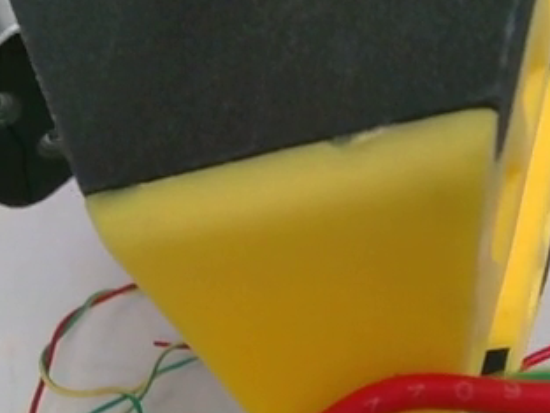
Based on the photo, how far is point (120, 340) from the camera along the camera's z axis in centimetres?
38.1

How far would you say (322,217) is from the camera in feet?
0.159

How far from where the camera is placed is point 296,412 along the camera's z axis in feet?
0.203

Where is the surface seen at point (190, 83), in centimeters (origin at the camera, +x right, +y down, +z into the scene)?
(-0.6, -0.9, 5.3)

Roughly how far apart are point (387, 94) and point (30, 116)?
10.4 centimetres

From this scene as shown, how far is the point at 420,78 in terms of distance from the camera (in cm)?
4.7

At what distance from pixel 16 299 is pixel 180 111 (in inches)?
16.31

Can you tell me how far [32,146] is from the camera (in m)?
0.141

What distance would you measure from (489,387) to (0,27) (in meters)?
0.098

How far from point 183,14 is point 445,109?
22 mm

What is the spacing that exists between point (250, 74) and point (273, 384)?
0.027 meters

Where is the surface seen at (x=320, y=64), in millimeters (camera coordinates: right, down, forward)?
(3, -10, 49)

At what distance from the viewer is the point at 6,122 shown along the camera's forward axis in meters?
0.132

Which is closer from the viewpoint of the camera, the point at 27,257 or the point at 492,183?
the point at 492,183

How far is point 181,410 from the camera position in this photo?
341mm

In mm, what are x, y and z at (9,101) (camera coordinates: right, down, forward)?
(-50, -20, 128)

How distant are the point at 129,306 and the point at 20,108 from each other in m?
0.273

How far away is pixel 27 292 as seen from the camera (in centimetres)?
43.0

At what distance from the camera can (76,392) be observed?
37.2 cm
